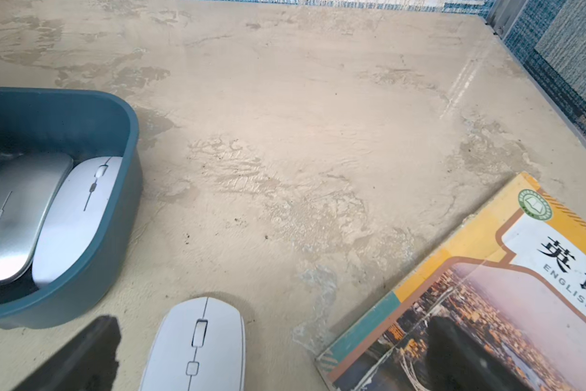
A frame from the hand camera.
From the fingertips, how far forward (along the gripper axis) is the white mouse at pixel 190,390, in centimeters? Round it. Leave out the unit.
4

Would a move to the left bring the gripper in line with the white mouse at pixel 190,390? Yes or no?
yes

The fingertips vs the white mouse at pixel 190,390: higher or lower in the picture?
higher

